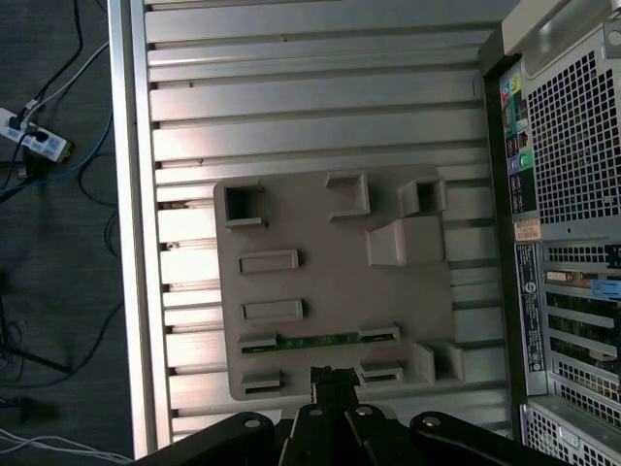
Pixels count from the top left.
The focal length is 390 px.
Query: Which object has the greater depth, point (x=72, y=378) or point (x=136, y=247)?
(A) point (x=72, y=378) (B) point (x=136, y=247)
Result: A
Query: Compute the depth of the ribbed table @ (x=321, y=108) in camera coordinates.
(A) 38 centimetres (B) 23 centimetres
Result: A
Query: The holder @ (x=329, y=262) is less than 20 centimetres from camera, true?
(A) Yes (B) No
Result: B
